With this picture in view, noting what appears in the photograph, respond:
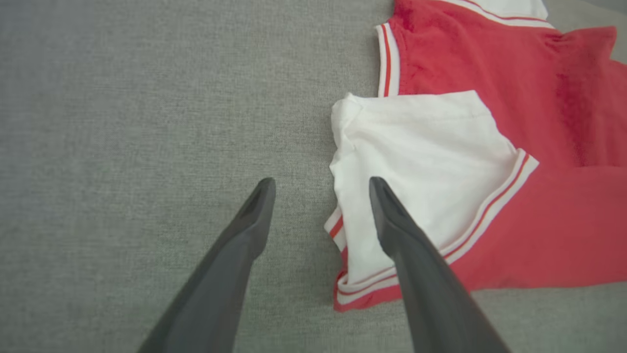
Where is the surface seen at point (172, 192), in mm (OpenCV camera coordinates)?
(-78, 14, 132)

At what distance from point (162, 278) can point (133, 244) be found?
0.93 inches

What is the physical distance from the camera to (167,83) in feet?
0.487

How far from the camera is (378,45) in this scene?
0.184 meters

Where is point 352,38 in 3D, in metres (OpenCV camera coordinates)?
(0.031, -0.099, 0.182)

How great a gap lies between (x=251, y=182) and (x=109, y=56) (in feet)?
0.407

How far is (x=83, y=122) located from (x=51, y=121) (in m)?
0.019

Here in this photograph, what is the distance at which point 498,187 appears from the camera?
0.496 ft

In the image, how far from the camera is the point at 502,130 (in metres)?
0.177

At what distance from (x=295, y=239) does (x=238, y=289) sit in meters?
0.070

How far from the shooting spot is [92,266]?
118 millimetres

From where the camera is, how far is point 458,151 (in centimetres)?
15.8

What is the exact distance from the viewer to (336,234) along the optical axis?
13.7 cm

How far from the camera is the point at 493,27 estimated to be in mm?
202

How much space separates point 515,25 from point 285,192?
25.9cm

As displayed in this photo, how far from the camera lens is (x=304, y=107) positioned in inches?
6.24

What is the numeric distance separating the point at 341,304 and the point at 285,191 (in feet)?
0.221

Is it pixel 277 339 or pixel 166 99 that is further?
pixel 166 99

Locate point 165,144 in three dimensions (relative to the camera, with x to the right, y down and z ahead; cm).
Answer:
(-8.6, -1.3, 13.8)
